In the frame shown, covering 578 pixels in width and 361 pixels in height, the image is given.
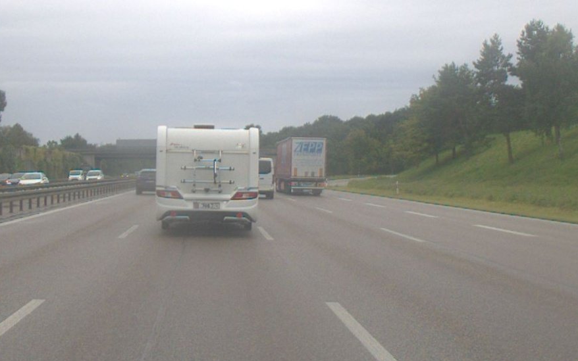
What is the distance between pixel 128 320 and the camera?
35.7ft

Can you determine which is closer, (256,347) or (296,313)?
(256,347)

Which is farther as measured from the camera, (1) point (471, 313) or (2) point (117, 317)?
(1) point (471, 313)

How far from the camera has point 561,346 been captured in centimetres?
968

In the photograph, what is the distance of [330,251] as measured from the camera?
67.7 ft

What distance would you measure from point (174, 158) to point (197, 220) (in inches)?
135

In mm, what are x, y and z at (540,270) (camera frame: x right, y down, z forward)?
(3991, 1366, 17190)

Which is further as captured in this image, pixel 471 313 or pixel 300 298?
pixel 300 298

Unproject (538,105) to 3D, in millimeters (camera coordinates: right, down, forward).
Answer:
(18587, -5345, 80357)

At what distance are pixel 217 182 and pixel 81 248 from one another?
15.1 ft

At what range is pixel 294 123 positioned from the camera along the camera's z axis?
7462 cm

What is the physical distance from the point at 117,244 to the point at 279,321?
1125 centimetres

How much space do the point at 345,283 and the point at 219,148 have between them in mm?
9543

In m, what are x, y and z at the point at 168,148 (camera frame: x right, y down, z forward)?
(-2.71, -0.69, 23.88)

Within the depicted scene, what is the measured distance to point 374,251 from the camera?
20664 mm

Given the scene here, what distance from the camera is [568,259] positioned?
19.7 m

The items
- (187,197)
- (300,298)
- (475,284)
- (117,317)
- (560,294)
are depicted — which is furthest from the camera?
(187,197)

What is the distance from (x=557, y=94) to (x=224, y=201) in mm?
60299

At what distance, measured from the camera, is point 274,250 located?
20.8 metres

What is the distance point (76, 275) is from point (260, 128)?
31.3ft

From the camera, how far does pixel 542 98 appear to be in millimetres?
80995

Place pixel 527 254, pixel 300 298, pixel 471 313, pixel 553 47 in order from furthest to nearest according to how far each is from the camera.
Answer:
pixel 553 47 > pixel 527 254 > pixel 300 298 > pixel 471 313

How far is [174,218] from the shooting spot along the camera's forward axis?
78.0ft
